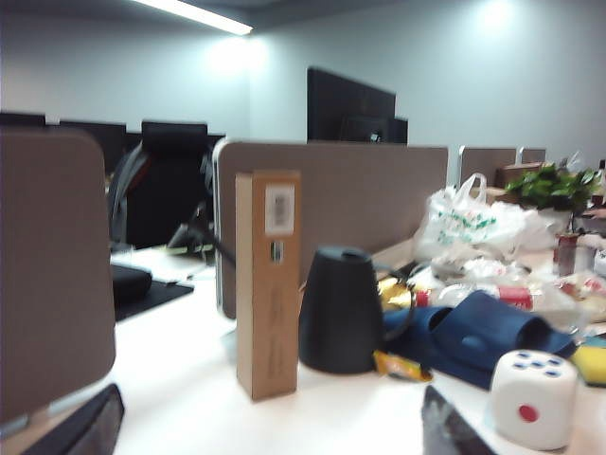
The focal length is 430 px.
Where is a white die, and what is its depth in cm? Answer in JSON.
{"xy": [533, 389], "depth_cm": 46.6}
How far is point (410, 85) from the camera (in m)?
3.67
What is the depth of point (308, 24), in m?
4.18
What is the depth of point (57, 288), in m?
0.51
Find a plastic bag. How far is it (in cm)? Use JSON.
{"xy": [457, 217], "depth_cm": 122.2}
